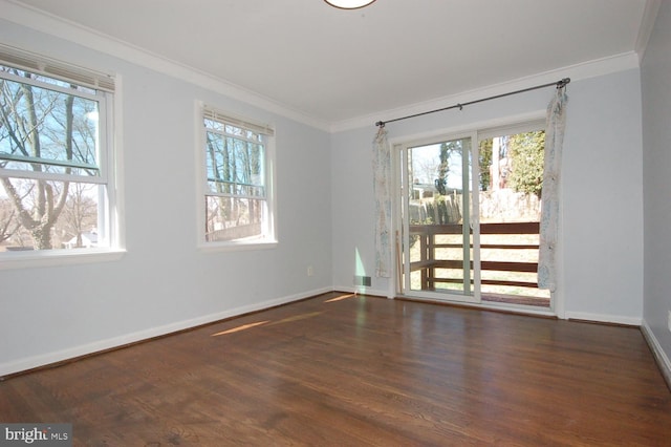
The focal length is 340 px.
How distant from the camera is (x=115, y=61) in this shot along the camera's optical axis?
9.50 feet

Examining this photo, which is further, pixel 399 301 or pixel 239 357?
pixel 399 301

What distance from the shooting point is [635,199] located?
3.18 metres

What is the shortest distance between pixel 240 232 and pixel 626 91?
4166mm

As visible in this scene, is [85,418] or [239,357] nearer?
[85,418]

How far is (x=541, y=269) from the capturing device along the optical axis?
352 cm

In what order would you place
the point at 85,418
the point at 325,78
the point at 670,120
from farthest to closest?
the point at 325,78
the point at 670,120
the point at 85,418

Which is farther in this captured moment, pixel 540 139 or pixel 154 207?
pixel 540 139

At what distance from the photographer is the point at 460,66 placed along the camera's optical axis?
341cm

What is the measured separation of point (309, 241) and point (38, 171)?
306cm

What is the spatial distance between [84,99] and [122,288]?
1.58 m

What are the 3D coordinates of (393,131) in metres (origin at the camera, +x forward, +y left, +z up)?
(4.70, -0.80, 1.26)

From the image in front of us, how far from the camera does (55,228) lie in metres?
2.62

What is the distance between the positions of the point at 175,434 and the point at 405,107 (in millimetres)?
4253

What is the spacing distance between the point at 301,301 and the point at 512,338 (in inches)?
101

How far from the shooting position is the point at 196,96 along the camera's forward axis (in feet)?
11.5

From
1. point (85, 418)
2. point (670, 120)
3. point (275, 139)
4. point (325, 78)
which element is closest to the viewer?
point (85, 418)

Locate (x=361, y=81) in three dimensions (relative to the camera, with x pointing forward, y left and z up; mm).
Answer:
(3750, -282, 1561)

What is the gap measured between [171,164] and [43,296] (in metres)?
1.46

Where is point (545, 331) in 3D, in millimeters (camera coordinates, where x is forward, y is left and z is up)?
(3150, -1940, -992)

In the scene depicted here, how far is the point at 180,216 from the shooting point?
3336mm

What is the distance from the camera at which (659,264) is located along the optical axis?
7.99 feet

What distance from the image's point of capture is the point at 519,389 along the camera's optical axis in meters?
2.02
